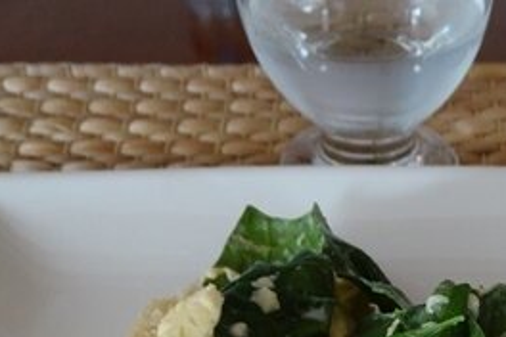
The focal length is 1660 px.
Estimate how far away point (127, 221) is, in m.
0.461
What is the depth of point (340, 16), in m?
0.517
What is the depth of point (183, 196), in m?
0.461
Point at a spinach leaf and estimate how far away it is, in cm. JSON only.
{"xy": [305, 242], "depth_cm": 41.5}
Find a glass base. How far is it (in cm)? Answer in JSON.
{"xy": [368, 150], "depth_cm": 51.8}
